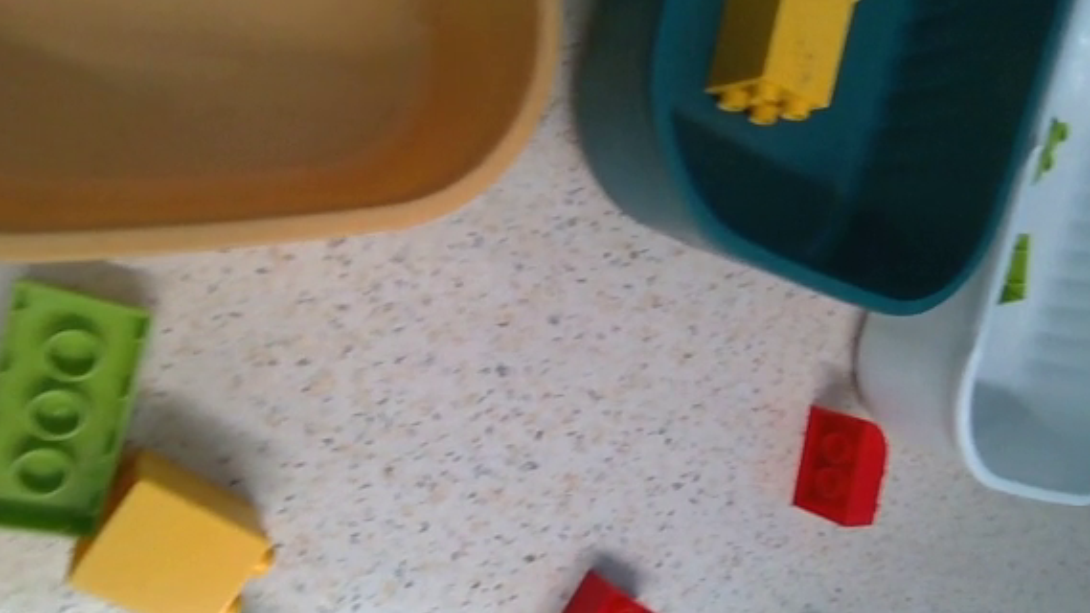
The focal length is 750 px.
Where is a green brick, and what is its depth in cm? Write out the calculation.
Location: (60, 399)
Edge pixels: (23, 527), (87, 298)
Span in the image = √((87 - 23)² + (527 - 298)²) = 238 px
Physical span ≈ 6.2 cm
Depth = focal length × physical span / span in the image = 750 × 6.2 / 238 = 19.5 cm
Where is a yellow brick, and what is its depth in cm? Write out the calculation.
Location: (179, 546)
Edge pixels: (108, 516), (242, 586)
Span in the image = √((242 - 108)² + (586 - 516)²) = 151 px
Physical span ≈ 3.8 cm
Depth = focal length × physical span / span in the image = 750 × 3.8 / 151 = 18.9 cm
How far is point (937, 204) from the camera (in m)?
0.285
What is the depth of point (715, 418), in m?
0.314
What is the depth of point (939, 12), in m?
0.300
